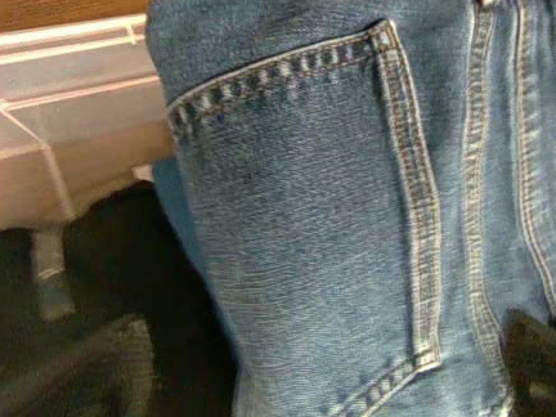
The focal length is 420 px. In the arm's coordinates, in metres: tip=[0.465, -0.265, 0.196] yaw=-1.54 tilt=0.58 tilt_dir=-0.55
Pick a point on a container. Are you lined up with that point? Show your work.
Container: at (16, 139)
Where the gripper would land: (267, 281)
Gap right in the picture ≈ -0.119 m
Gap up in the picture ≈ 0.063 m
Picture right, in the arm's axes = (cos(yaw), sin(yaw)) = (cos(-1.54), sin(-1.54)) = (0.031, -1.000)
Picture up, in the arm's axes = (-sin(yaw), cos(yaw)) = (1.000, 0.031)
Move = gap right × picture right + gap up × picture up = -0.119 × (0.031, -1.000) + 0.063 × (1.000, 0.031) = (0.059, 0.121) m
Goal = tip + move = (0.465, -0.265) + (0.059, 0.121) = (0.524, -0.144) m
Distance to move = √(0.059² + 0.121²) = 0.135 m
Lined up (within 0.02 m)? 0.135 ≥ 0.02, so no
